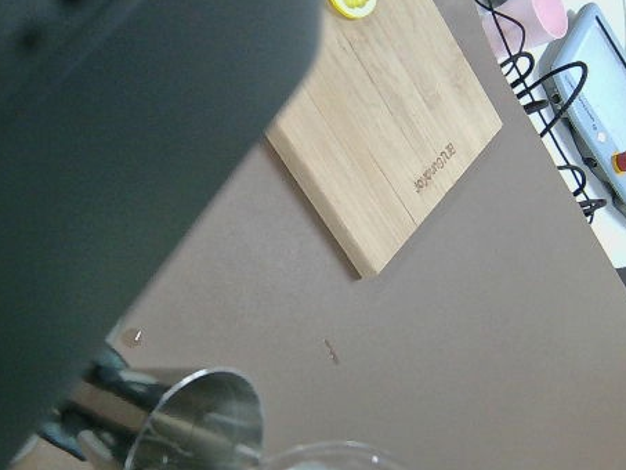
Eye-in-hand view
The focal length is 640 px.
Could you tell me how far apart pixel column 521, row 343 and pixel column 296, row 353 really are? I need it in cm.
25.9
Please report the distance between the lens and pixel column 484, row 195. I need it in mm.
601
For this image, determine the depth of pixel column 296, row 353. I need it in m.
0.429
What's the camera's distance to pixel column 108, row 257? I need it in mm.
62
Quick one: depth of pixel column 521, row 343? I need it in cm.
59.1
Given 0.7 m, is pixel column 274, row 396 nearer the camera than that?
Yes
